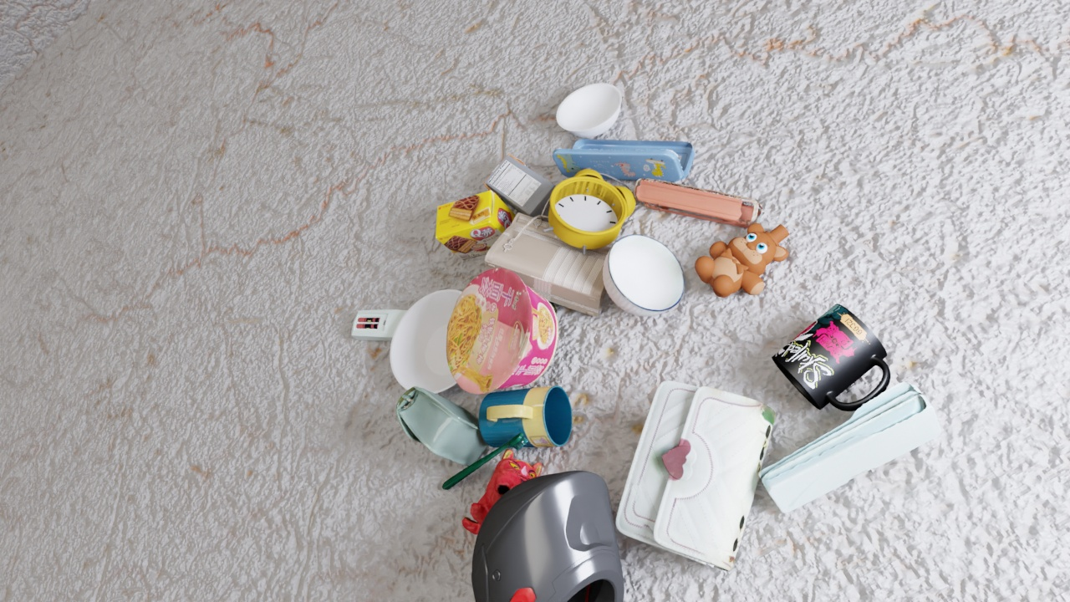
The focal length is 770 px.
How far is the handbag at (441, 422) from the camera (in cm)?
109.2
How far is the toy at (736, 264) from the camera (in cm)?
101.4
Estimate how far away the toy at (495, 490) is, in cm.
104.8
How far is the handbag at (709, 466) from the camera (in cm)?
91.4
